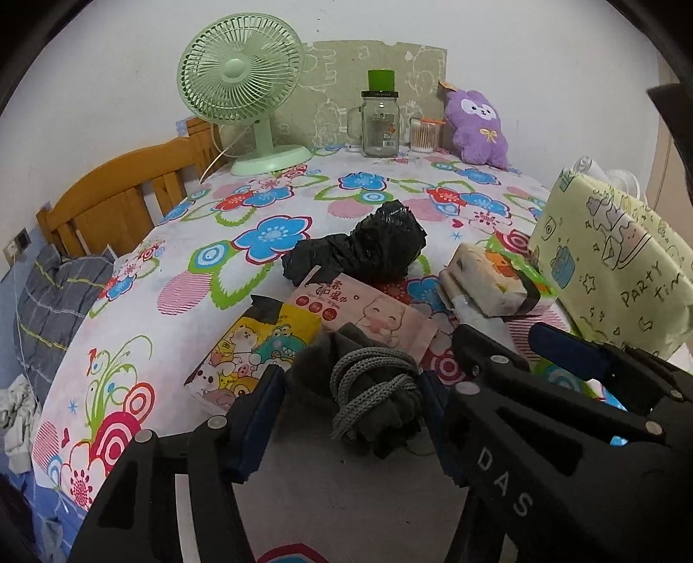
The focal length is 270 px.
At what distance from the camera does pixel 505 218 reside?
28.1 cm

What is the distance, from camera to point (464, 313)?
0.516ft

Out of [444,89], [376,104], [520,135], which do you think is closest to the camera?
[376,104]

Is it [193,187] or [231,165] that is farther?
[193,187]

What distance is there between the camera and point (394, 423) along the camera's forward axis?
8.8 centimetres

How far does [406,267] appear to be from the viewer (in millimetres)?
191

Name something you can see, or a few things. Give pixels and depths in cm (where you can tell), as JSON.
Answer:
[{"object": "yellow cartoon pack", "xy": [260, 342], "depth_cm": 13.3}, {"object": "flowered tablecloth", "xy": [195, 260], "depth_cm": 23.8}, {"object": "crumpled black bag", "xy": [363, 256], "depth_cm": 18.9}, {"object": "green fan", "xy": [242, 87], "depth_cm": 29.1}, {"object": "pink wipes pack", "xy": [367, 312], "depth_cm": 16.3}, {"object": "glass jar", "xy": [380, 121]}]

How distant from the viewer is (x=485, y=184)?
0.371m

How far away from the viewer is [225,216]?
0.307 metres

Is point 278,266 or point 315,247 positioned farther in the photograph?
point 278,266

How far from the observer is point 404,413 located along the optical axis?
3.56 inches

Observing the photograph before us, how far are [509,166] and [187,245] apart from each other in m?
0.663

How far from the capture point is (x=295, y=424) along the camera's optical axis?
12.5 centimetres

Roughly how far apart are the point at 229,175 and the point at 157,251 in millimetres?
280

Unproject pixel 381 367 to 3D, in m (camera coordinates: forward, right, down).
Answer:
(0.104, 0.013, 0.025)

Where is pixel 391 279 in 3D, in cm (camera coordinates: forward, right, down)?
(19.6, 3.1, -1.7)

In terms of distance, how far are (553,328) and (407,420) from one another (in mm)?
105

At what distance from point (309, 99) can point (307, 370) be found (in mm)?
637
